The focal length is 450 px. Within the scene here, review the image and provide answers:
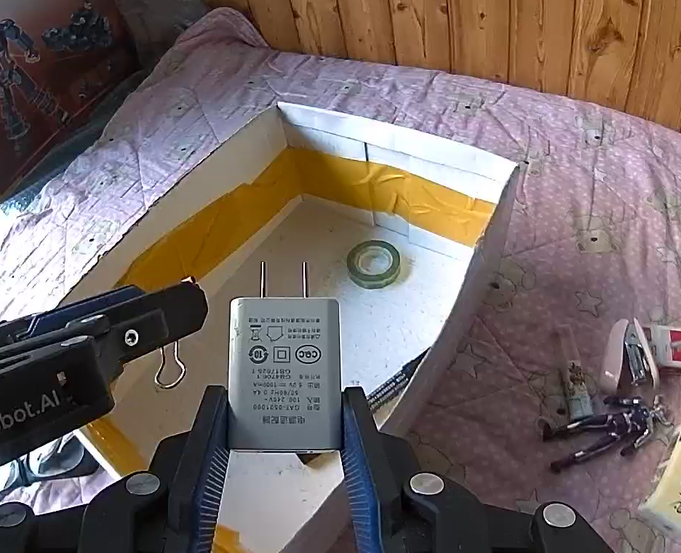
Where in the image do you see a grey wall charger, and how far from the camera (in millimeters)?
(285, 369), 113 millimeters

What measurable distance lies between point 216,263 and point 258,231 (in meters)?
0.059

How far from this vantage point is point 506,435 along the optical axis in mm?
294

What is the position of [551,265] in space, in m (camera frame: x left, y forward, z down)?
(-0.194, 0.378, -0.010)

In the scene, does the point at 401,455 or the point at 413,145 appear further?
the point at 413,145

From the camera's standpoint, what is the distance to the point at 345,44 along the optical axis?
2.210ft

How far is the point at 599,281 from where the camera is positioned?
1.189 ft

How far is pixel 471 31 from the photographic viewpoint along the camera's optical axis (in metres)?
0.556

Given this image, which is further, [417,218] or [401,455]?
[417,218]

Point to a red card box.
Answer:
[680, 351]

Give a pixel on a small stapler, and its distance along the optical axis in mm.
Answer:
(629, 358), 289 mm

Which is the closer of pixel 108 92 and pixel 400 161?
pixel 400 161

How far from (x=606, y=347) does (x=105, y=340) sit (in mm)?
359

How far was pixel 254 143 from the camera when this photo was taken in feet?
1.241

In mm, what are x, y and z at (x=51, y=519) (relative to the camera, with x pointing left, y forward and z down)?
(53, 62, 46)

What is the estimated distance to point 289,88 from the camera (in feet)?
2.112

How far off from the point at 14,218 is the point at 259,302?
64.5cm

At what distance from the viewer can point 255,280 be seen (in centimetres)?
41.1

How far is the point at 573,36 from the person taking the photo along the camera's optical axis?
478 millimetres

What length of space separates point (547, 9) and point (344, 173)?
384 mm
